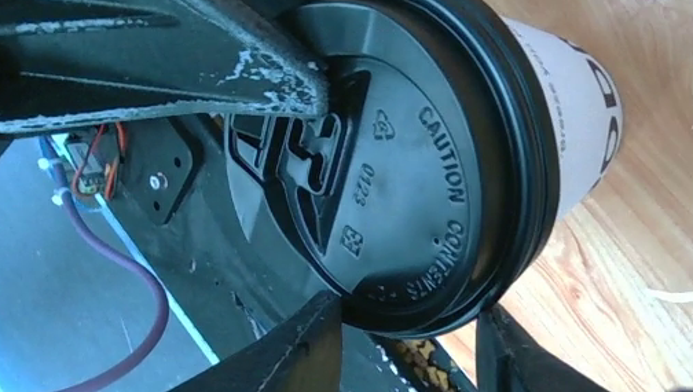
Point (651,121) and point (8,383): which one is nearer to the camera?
point (651,121)
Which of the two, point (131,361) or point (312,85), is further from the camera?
point (131,361)
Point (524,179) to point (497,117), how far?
approx. 1.4 centimetres
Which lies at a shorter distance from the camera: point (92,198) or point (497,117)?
point (497,117)
